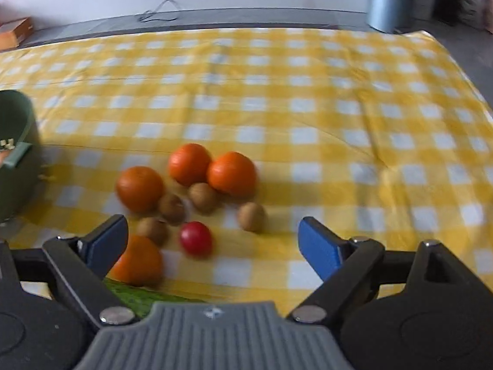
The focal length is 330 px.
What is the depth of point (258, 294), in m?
0.242
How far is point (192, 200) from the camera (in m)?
0.300
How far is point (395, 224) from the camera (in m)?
0.266
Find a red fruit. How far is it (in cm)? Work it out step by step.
Pixel: (196, 236)
Endpoints: (196, 221), (196, 256)
Span in the image = 256 - 221 = 35 px
True span ≈ 3.0 cm
Distance = focal length × true span / span in the image = 330 × 3.0 / 35 = 28.3 cm
